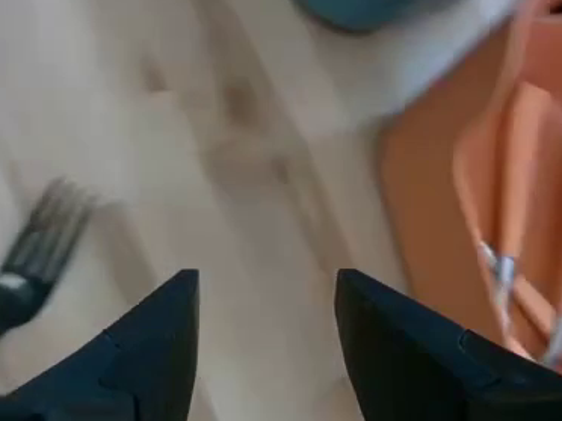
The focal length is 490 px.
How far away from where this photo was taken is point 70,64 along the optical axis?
0.233 metres

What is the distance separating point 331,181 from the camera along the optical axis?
272 mm

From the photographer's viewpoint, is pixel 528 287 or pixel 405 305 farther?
pixel 528 287

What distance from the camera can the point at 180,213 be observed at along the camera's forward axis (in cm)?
24.0

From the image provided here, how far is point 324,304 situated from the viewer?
0.851 ft

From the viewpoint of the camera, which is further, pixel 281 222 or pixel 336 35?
pixel 336 35

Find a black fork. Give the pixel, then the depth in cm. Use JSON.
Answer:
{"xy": [24, 282], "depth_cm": 20.8}

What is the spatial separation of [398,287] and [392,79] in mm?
121

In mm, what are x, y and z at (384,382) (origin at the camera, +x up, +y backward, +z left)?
(-30, -86, -18)

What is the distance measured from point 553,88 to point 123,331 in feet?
1.061

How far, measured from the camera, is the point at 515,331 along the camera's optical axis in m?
0.290

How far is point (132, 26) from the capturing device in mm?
247

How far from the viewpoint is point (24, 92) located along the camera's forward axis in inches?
8.77

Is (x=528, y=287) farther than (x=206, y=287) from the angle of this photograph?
Yes

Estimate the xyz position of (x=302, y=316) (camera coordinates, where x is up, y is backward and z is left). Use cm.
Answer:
(-5.4, -25.4, -1.1)

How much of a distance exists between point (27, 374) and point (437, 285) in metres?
0.192

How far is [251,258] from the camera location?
0.249 metres
